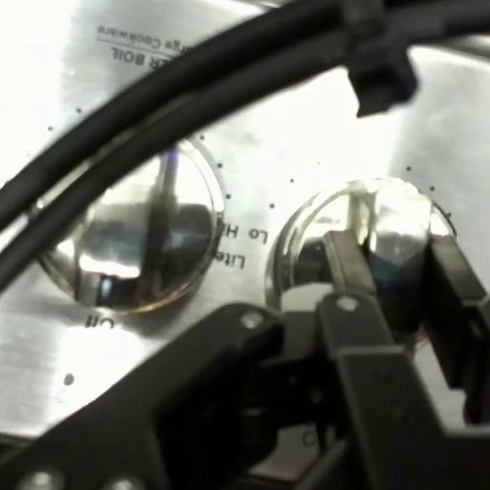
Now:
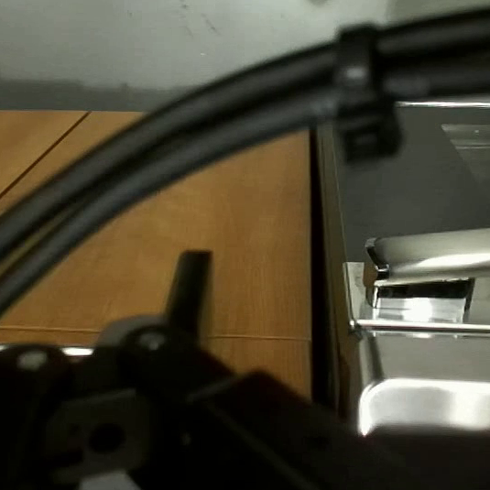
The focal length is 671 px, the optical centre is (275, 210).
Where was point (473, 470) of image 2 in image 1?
on the gripper
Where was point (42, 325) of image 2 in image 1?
out of view
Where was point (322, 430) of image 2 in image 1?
on the gripper
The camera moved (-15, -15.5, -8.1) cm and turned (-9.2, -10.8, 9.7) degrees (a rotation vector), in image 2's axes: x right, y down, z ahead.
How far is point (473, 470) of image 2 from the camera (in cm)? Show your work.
In image 1: it moves with the camera, so can't triangulate
Depth by eye ≈ 9.1 cm
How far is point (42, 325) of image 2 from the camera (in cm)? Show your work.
In image 1: out of view, so can't triangulate
Depth by eye ≈ 53.2 cm
